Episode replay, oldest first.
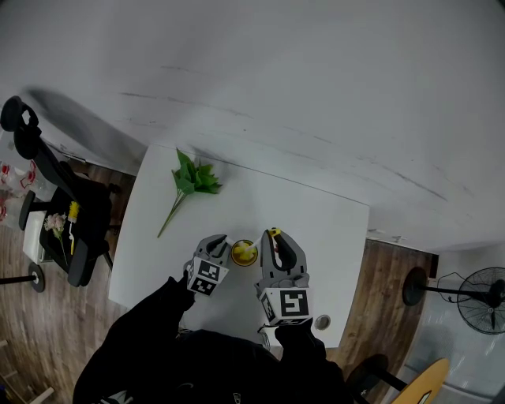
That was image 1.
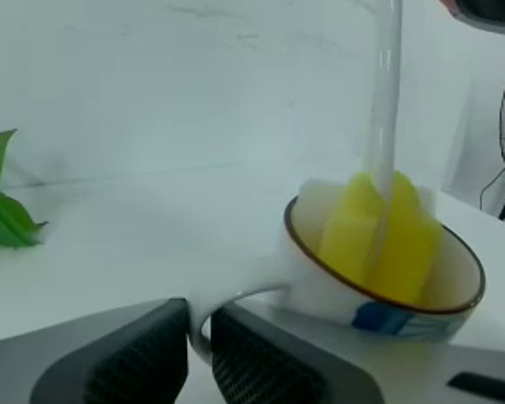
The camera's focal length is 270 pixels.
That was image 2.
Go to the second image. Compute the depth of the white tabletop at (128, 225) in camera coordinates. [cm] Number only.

24.2

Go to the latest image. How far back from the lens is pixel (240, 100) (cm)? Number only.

36.6

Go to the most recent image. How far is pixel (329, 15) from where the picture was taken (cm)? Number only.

39.7

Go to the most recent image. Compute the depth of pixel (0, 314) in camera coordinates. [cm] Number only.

13.2

